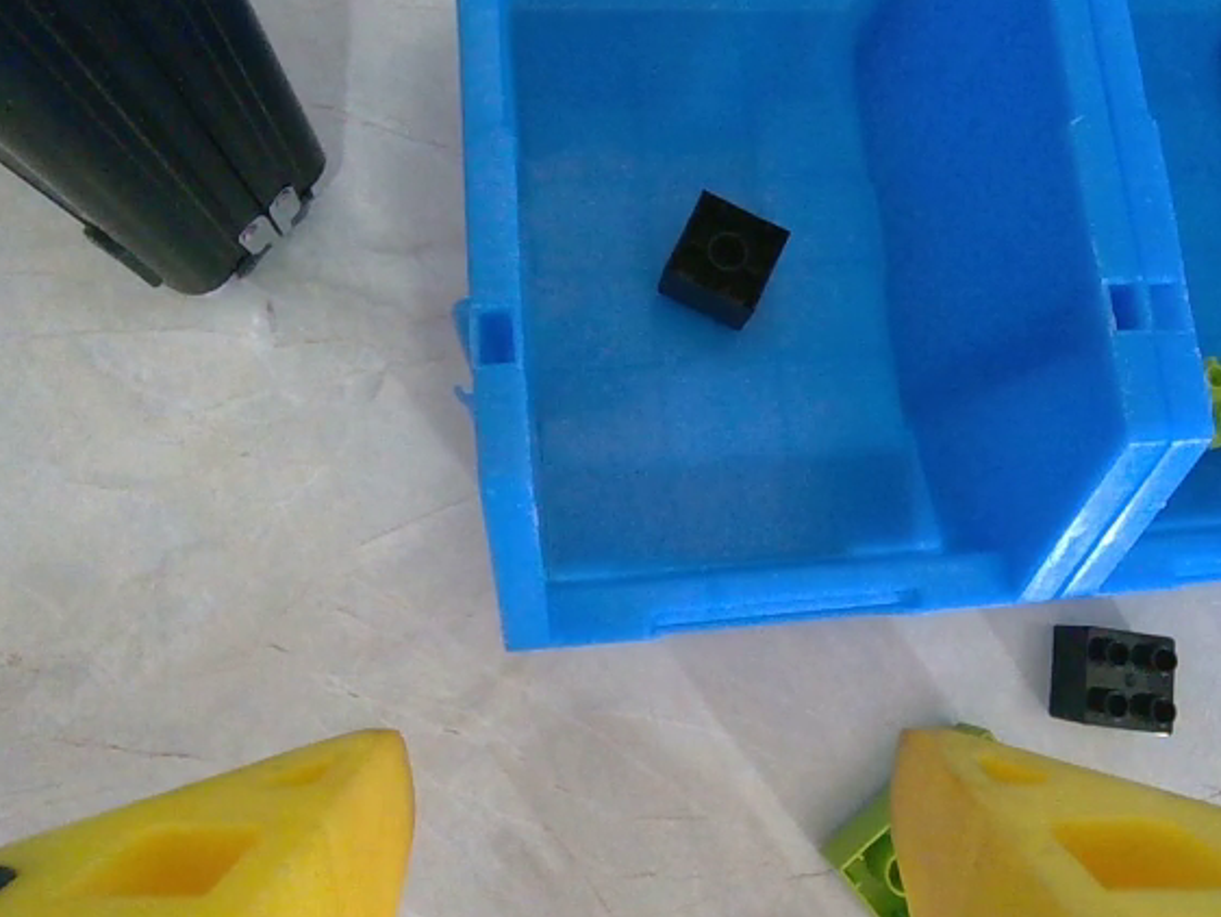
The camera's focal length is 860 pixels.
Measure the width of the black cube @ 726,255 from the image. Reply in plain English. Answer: A grasp on the black cube @ 726,255 requires a jaw opening of about 0.032 m.
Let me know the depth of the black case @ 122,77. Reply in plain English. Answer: The black case @ 122,77 sits 0.181 m from the camera.
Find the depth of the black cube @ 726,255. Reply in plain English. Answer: Judging by eye, the black cube @ 726,255 is 0.282 m from the camera.
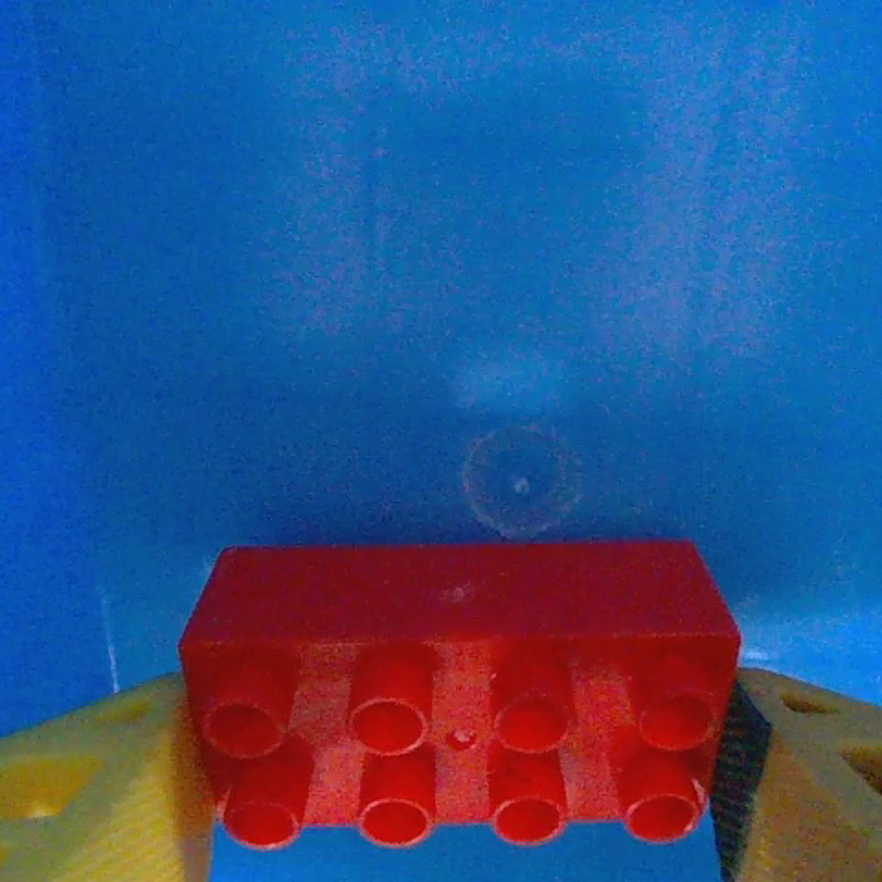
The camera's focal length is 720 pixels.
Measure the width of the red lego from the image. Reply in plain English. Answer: A grasp on the red lego requires a jaw opening of about 0.034 m.
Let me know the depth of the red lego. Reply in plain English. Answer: The red lego sits 0.078 m from the camera.
